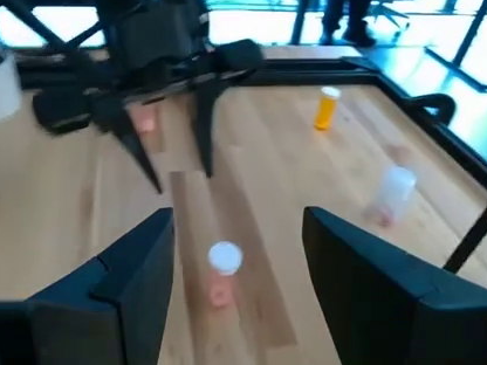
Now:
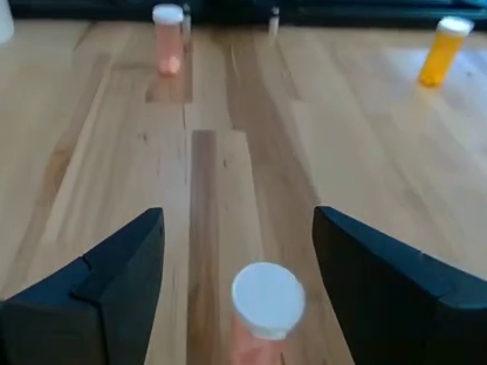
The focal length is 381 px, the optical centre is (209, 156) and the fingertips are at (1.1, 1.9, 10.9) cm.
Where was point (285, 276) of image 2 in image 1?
[233, 247]
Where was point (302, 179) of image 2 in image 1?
[243, 201]
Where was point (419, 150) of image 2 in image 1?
[311, 175]
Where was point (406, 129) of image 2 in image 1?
[304, 161]
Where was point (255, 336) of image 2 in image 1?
[220, 274]
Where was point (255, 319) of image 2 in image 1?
[219, 266]
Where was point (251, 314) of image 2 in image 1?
[218, 264]
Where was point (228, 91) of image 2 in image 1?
[189, 142]
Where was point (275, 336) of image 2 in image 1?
[229, 272]
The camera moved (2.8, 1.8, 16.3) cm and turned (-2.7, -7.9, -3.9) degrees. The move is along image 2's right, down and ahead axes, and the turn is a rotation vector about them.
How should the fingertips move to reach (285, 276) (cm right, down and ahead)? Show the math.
Same point in image 1: (233, 247)
Lens distortion: small
With the camera's turn undone = (233, 247) rotated by (2.7, 7.9, 3.9) degrees = (280, 233)
Parallax in y = 233 - 276 = -43 px
Pixels from centre = 233 - 156 = 77 px
Depth = (focal length * move down - pixels from centre * move ahead) / parallax = (381 * 1.8 - 77 * 16.3) / (-43) = (685.8 - 1255.1) / (-43) = -569.3 / (-43) = 13.2 cm
Right of the camera = (x - centre x) * depth / focal length = (285 - 209) * 13.2 / 381 = 2.6 cm
Down from the camera = (y - centre y) * depth / focal length = (276 - 156) * 13.2 / 381 = 4.2 cm
From the fingertips = (right, down, depth) - fingertips = (2.6, 4.2, 13.2) - (1.1, 1.9, 10.9) = (1.5, 2.3, 2.3) cm
Between the fingers? no
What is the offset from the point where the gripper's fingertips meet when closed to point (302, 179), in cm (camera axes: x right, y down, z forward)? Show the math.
Same point in image 1: (243, 201)
Lens distortion: small
With the camera's turn undone = (243, 201) rotated by (2.7, 7.9, 3.9) degrees = (294, 188)
Parallax in y = 188 - 179 = 9 px, too small to triangulate
Depth: about 26.8 cm
Right of the camera = (x - centre x) * depth / focal length = (302 - 209) * 26.8 / 381 = 6.5 cm
Down from the camera = (y - centre y) * depth / focal length = (179 - 156) * 26.8 / 381 = 1.6 cm
From the fingertips = (right, down, depth) - fingertips = (6.5, 1.6, 26.8) - (1.1, 1.9, 10.9) = (5.4, -0.3, 15.9) cm
Between the fingers? no
